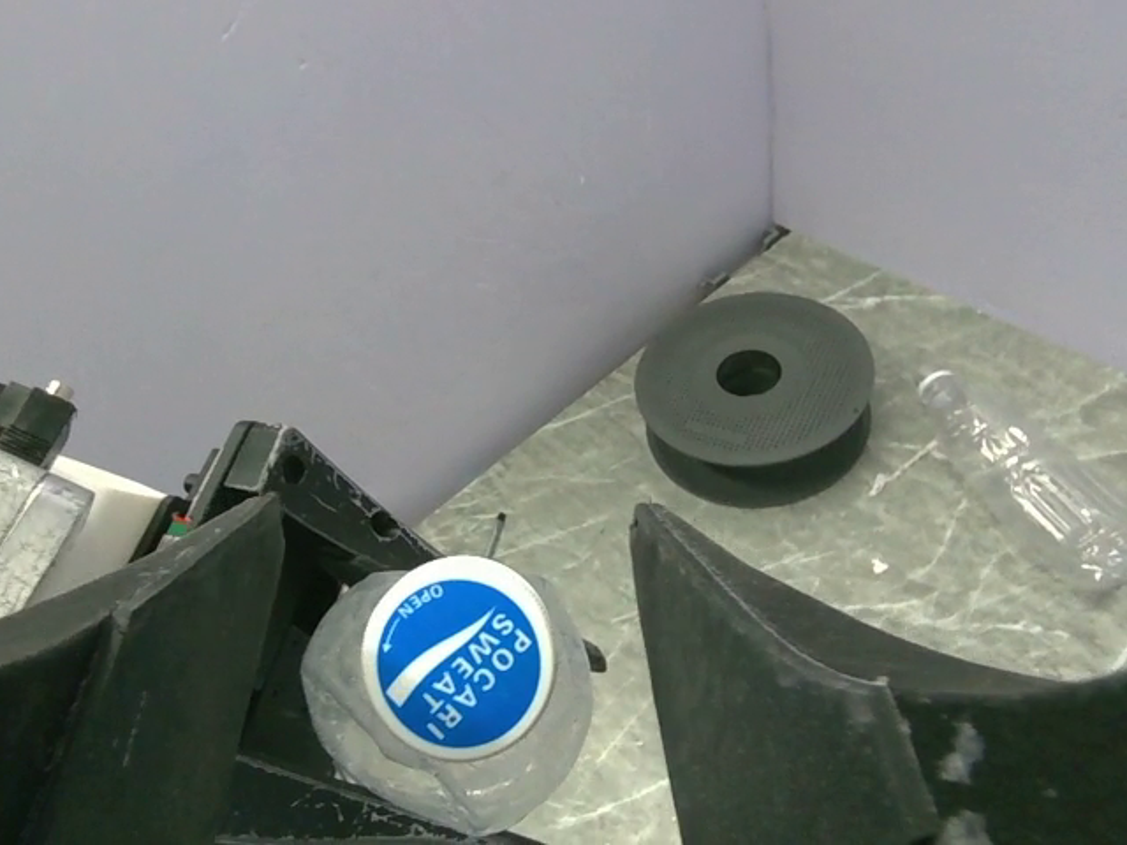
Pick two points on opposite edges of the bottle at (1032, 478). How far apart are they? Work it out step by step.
Physical span ≈ 6.9 cm
Edge pixels: (997, 519), (1058, 449)
Span in the image = √((1058 − 997)² + (519 − 449)²) = 93 px
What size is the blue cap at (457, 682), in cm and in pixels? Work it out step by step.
Physical span ≈ 3.1 cm
Edge pixels: (457, 557), (457, 759)
Span in the image = 759 − 557 = 202 px
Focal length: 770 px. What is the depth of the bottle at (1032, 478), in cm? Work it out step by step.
Distance from the camera = focal length × physical span / span in the image = 770 × 6.9 / 93 = 57.1 cm
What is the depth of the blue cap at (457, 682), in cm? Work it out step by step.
Distance from the camera = focal length × physical span / span in the image = 770 × 3.1 / 202 = 11.8 cm
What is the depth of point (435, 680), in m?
0.118
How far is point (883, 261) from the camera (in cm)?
77.7
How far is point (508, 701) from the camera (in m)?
0.117
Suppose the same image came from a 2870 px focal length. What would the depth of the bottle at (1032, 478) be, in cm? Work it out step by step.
Distance from the camera = focal length × physical span / span in the image = 2870 × 6.9 / 93 = 212.9 cm
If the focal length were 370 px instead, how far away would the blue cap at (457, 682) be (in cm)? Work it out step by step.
Distance from the camera = focal length × physical span / span in the image = 370 × 3.1 / 202 = 5.7 cm
